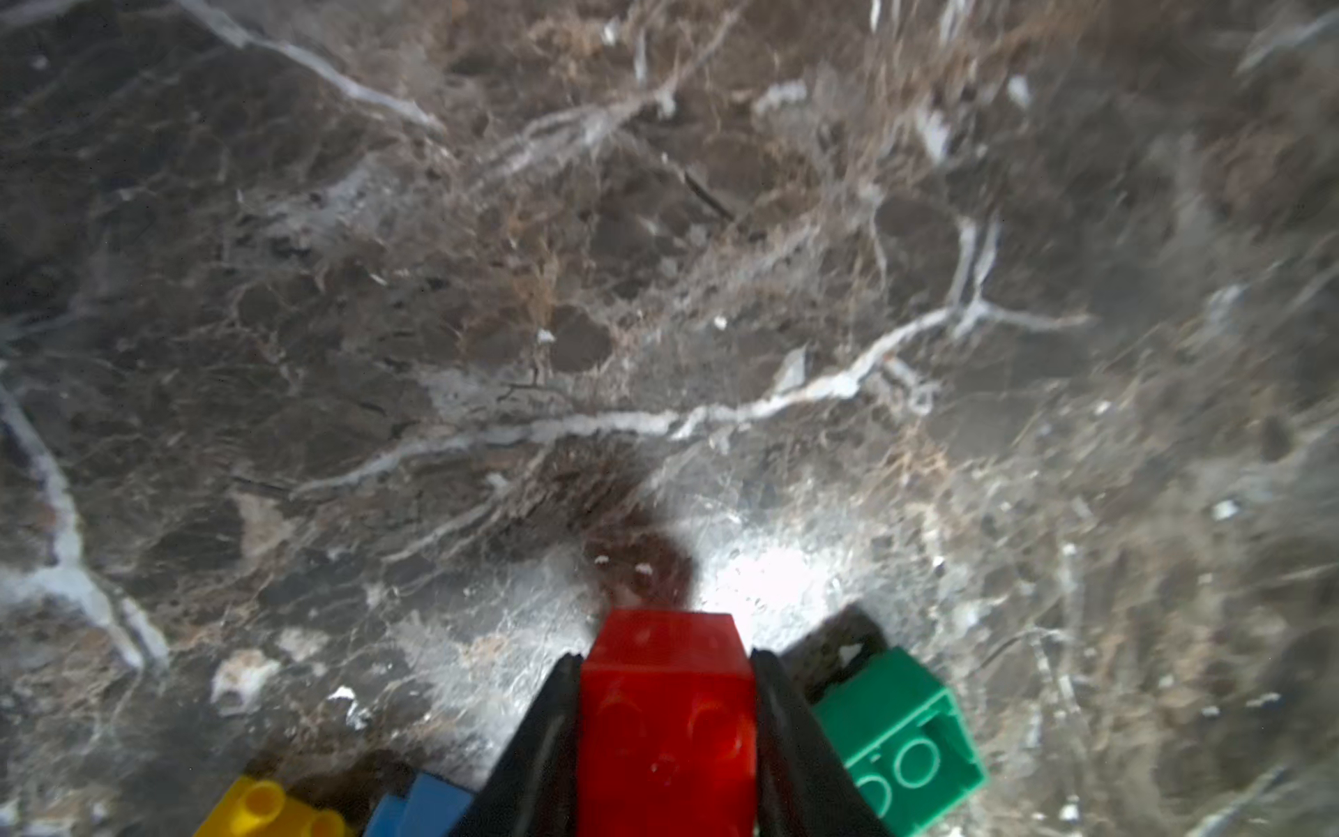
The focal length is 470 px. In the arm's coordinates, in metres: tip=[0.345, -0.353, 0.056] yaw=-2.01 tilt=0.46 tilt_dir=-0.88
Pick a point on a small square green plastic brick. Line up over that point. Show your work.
Small square green plastic brick: at (890, 719)
Spot straight below the gripper: (658, 671)
Offset right in the picture ~ 0.066 m
Offset up in the picture ~ -0.029 m
Picture right, in the arm's axes = (cos(yaw), sin(yaw)) = (cos(-2.01), sin(-2.01)) = (-0.425, -0.905)
Picture up, in the arm's axes = (-sin(yaw), cos(yaw)) = (0.905, -0.425)
Move = offset right * picture right + offset up * picture up = 0.066 * (-0.425, -0.905) + (-0.029) * (0.905, -0.425) = (-0.054, -0.047) m
Goal = tip + move = (0.345, -0.353) + (-0.054, -0.047) = (0.291, -0.400) m
Length of the move = sqrt((-0.054)**2 + (-0.047)**2) = 0.072 m
Lined up already (within 0.02 m)? 0.072 >= 0.02, so no
